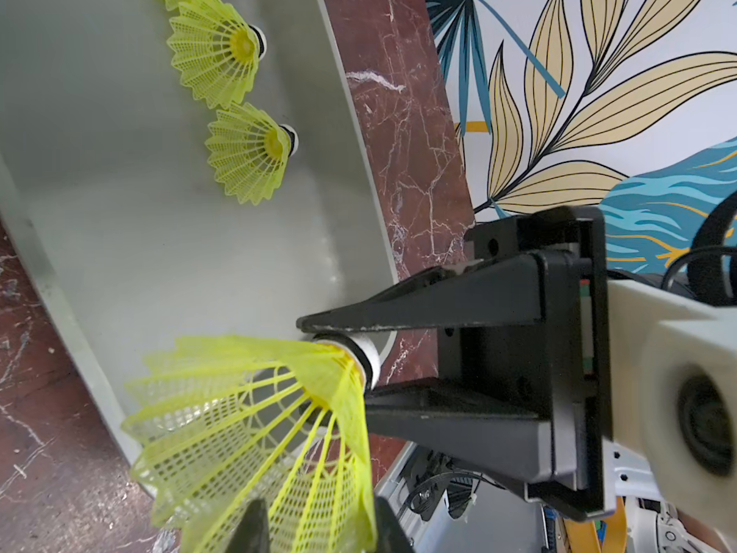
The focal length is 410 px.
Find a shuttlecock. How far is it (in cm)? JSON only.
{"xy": [218, 47], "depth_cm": 31.1}
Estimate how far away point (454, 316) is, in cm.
13.6
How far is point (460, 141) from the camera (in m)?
0.697
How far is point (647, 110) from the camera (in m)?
0.533
